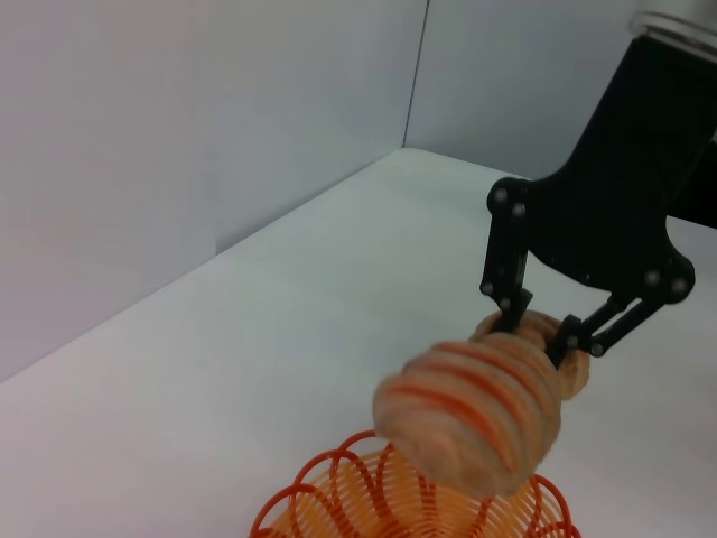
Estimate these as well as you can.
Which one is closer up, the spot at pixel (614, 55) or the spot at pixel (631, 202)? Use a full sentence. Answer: Between the spot at pixel (614, 55) and the spot at pixel (631, 202), the one that comes first in depth is the spot at pixel (631, 202).
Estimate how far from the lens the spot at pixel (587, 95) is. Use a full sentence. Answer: The scene depth at the spot at pixel (587, 95) is 77.2 cm.
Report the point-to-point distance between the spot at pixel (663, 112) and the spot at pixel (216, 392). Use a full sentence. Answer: The distance separating the spot at pixel (663, 112) and the spot at pixel (216, 392) is roughly 30.6 cm.
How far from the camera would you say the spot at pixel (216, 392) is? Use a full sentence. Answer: The spot at pixel (216, 392) is at a depth of 43.0 cm.
